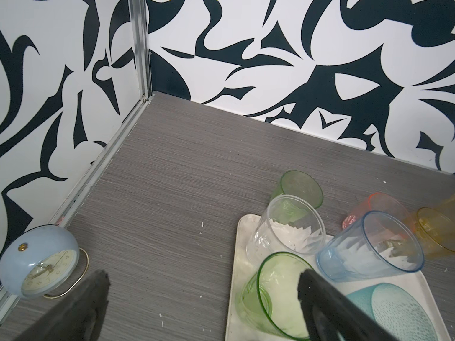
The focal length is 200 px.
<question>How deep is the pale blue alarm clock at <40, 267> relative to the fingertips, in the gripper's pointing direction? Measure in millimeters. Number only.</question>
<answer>117</answer>
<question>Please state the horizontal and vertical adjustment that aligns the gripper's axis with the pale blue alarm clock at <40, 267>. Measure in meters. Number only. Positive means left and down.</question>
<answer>(+0.212, +0.137)</answer>
